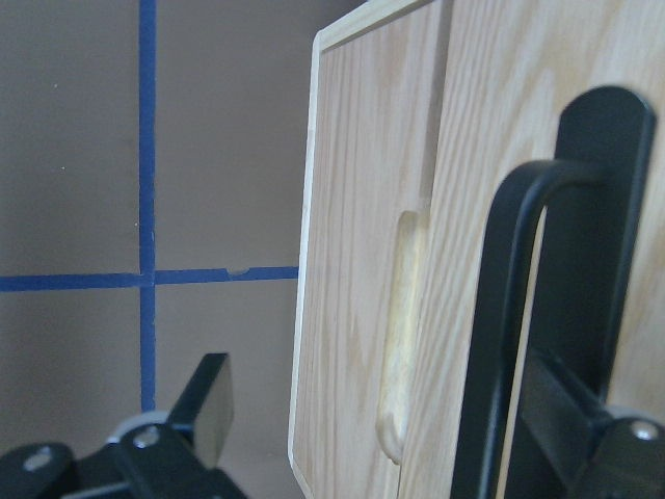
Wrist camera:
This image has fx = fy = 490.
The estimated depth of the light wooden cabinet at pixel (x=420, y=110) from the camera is 22 cm.
